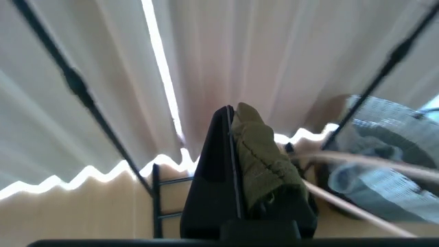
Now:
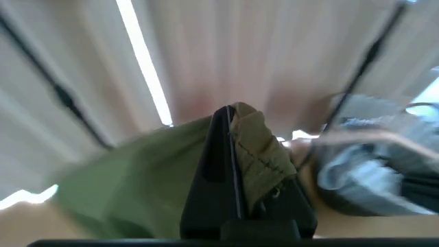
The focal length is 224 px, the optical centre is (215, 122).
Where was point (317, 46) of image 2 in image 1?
[335, 44]
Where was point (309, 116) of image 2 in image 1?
[315, 116]
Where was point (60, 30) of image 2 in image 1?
[72, 11]
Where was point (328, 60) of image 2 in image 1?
[344, 60]
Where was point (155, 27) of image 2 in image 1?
[172, 13]
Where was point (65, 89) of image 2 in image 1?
[78, 74]
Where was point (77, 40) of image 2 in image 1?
[88, 22]
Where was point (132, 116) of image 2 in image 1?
[139, 107]
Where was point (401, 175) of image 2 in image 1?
[413, 183]
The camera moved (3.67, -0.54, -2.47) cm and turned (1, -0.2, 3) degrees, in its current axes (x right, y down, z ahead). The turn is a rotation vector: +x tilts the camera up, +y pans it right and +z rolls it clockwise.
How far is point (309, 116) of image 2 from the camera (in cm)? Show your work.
Match in image 1: (315, 116)
Lens distortion: small
Without the rotation = (315, 116) rotated by (-1, 0.2, -3) degrees = (316, 115)
Parallax in x = 316 - 309 = 7 px, too small to triangulate
Estimated depth ≈ 113.9 cm
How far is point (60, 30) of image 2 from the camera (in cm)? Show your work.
Match in image 1: (72, 11)
Lens distortion: small
Without the rotation = (72, 11) rotated by (-1, 0.2, -3) degrees = (69, 24)
Parallax in x = 69 - 60 = 9 px, too small to triangulate
Estimated depth ≈ 52.7 cm
